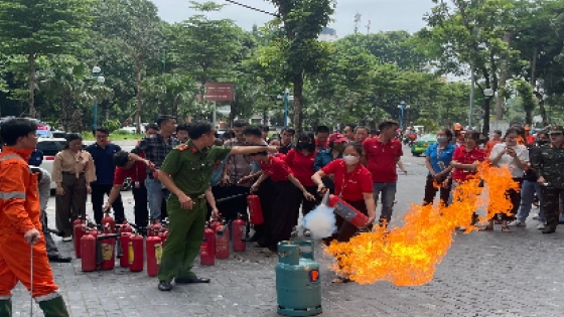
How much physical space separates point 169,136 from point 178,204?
10.4 ft

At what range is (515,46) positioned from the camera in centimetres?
4980

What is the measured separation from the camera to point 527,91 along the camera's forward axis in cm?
3502

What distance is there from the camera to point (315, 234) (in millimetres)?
8913

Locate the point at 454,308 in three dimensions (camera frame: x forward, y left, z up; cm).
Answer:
(703, -169, -147)

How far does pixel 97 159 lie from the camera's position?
10475 mm

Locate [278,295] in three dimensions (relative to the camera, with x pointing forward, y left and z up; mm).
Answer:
(6600, 36, -1286)

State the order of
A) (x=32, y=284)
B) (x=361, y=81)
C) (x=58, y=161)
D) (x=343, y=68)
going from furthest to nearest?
(x=361, y=81)
(x=343, y=68)
(x=58, y=161)
(x=32, y=284)

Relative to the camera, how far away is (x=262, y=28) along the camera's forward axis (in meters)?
25.4

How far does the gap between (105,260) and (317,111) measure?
39.0 m

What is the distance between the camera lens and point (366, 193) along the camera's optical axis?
839 centimetres

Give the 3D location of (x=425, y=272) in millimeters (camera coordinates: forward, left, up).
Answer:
(8521, -1703, -1358)

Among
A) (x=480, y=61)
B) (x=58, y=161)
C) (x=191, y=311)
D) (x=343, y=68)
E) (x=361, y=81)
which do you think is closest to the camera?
(x=191, y=311)

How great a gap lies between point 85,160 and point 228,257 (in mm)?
2689

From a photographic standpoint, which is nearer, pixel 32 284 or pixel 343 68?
pixel 32 284

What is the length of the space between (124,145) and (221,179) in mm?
26753

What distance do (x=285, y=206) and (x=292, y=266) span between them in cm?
336

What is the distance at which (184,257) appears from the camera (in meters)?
7.84

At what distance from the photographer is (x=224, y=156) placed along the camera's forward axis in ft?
25.0

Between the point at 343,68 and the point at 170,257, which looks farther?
the point at 343,68

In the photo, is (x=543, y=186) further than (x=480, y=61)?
No

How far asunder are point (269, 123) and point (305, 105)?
1453 centimetres

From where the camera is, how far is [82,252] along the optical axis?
27.6 feet
